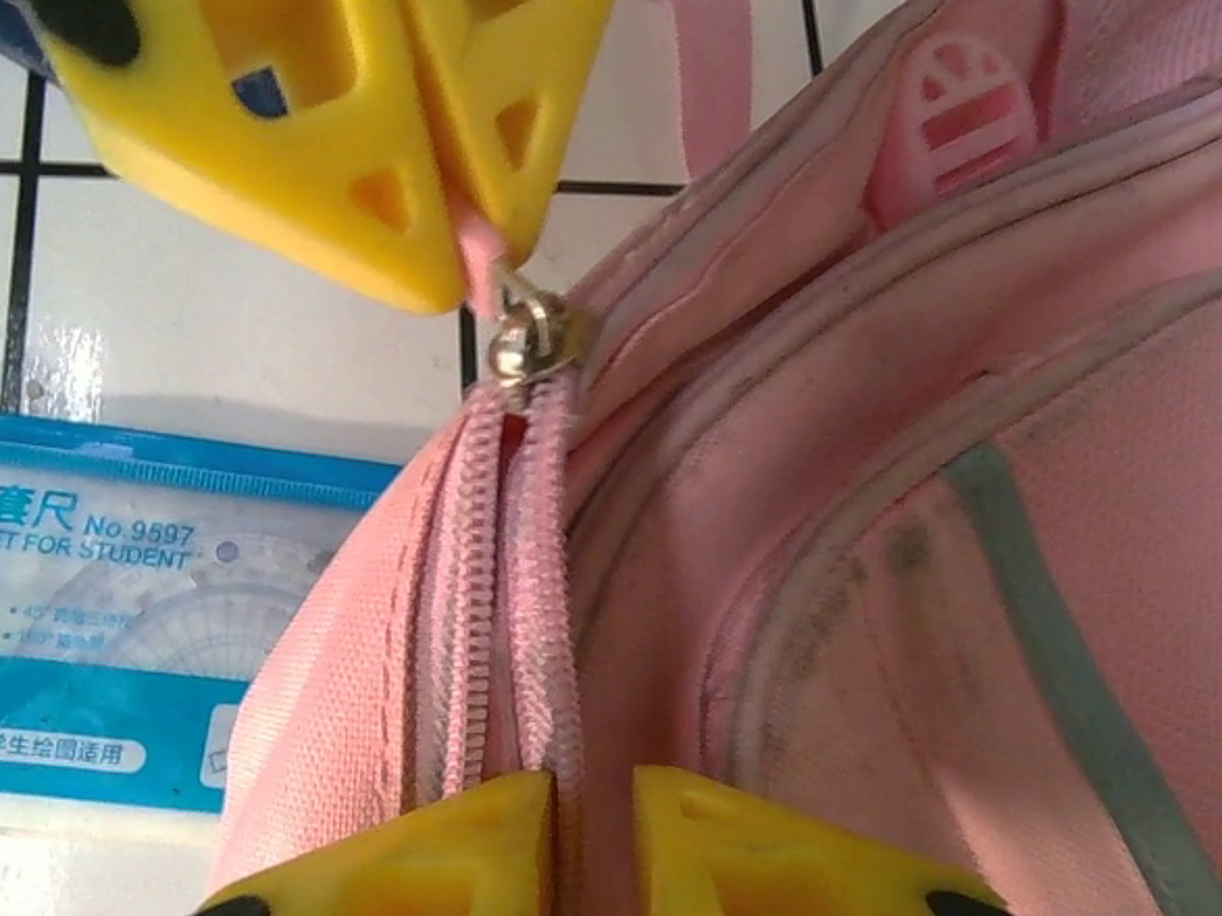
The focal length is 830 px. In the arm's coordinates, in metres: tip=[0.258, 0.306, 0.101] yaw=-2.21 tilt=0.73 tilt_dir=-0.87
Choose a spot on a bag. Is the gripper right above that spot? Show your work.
Bag: pixel (856, 536)
Spot straight below the gripper: (508, 769)
Gap right in the picture ~ 0.037 m
Gap up in the picture ~ 0.032 m
Picture right, in the arm's axes = (cos(yaw), sin(yaw)) = (cos(-2.21), sin(-2.21)) = (-0.597, -0.803)
Picture up, in the arm's axes = (-sin(yaw), cos(yaw)) = (0.803, -0.597)
Move = gap right * picture right + gap up * picture up = 0.037 * (-0.597, -0.803) + 0.032 * (0.803, -0.597) = (0.004, -0.049) m
New position = tip + move = (0.258, 0.306) + (0.004, -0.049) = (0.262, 0.257) m
Length of the move = sqrt(0.004**2 + (-0.049)**2) = 0.049 m
Lined up (within 0.02 m)? 0.049 >= 0.02, so no
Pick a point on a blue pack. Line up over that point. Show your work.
Blue pack: pixel (107, 577)
Spot straight below the gripper: (508, 769)
Gap right in the picture ~ -0.083 m
Gap up in the picture ~ 0.039 m
Picture right, in the arm's axes = (cos(yaw), sin(yaw)) = (cos(-2.21), sin(-2.21)) = (-0.597, -0.803)
Picture up, in the arm's axes = (-sin(yaw), cos(yaw)) = (0.803, -0.597)
Move = gap right * picture right + gap up * picture up = -0.083 * (-0.597, -0.803) + 0.039 * (0.803, -0.597) = (0.081, 0.043) m
New position = tip + move = (0.258, 0.306) + (0.081, 0.043) = (0.339, 0.349) m
Length of the move = sqrt(0.081**2 + 0.043**2) = 0.092 m
Lined up before moving (within 0.02 m)? 0.092 >= 0.02, so no
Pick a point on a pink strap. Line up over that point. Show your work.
Pink strap: pixel (713, 30)
Spot straight below the gripper: (508, 769)
Gap right in the picture ~ 0.056 m
Gap up in the picture ~ 0.194 m
Picture right, in the arm's axes = (cos(yaw), sin(yaw)) = (cos(-2.21), sin(-2.21)) = (-0.597, -0.803)
Picture up, in the arm's axes = (-sin(yaw), cos(yaw)) = (0.803, -0.597)
Move = gap right * picture right + gap up * picture up = 0.056 * (-0.597, -0.803) + 0.194 * (0.803, -0.597) = (0.122, -0.161) m
New position = tip + move = (0.258, 0.306) + (0.122, -0.161) = (0.380, 0.145) m
Length of the move = sqrt(0.122**2 + (-0.161)**2) = 0.202 m
Lined up before moving (within 0.02 m)? 0.202 >= 0.02, so no
